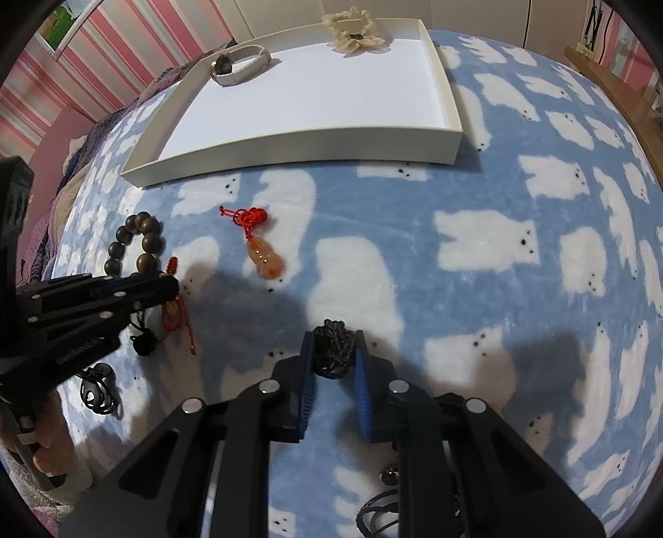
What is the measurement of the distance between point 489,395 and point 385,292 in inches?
3.50

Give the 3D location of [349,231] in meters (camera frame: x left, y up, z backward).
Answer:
(-0.011, 0.026, -0.158)

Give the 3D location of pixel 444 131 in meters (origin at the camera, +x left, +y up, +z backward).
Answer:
(-0.068, 0.085, -0.126)

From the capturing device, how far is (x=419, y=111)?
0.174 metres

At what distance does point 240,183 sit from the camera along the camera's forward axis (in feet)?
0.622

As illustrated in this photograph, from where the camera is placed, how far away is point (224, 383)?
0.146 metres

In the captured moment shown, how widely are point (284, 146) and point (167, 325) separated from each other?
16.2 cm

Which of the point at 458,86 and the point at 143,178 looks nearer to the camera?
the point at 458,86

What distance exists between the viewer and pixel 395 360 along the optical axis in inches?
5.14

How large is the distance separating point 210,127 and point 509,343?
1.087ft

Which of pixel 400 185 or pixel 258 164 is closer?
pixel 400 185

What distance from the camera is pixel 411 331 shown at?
133 millimetres

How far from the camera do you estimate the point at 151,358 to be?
0.164m

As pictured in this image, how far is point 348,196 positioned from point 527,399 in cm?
17.5

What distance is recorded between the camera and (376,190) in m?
0.162

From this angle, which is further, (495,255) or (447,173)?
(447,173)

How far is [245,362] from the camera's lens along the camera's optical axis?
0.147 m
